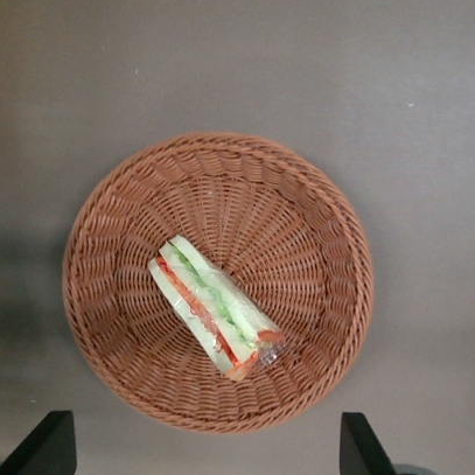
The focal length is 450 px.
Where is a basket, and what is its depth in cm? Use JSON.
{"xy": [253, 205], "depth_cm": 44.5}
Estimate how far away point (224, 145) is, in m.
0.392
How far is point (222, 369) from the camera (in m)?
0.364
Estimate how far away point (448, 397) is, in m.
0.502
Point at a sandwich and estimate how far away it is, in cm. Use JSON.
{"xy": [237, 336], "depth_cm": 36.7}
